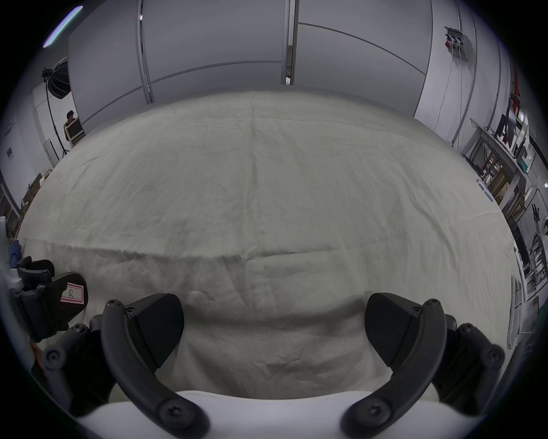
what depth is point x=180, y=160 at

14.5 cm

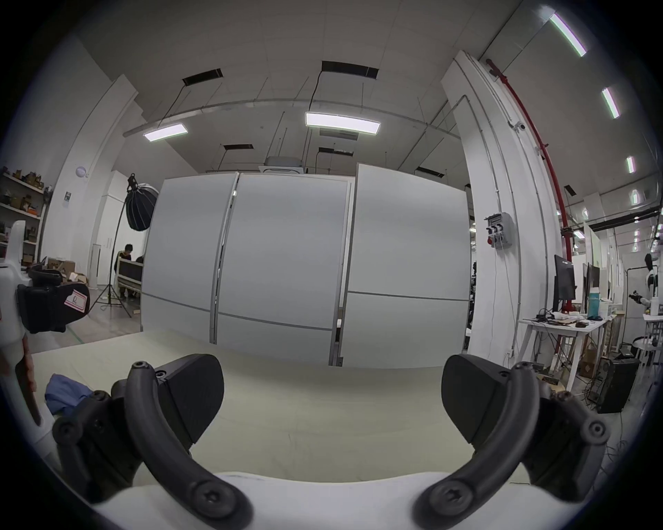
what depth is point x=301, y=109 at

426.4 cm

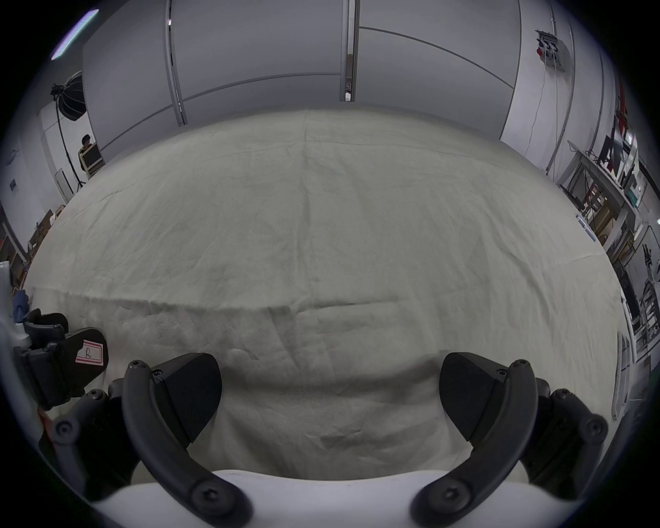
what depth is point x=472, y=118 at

81.3 cm

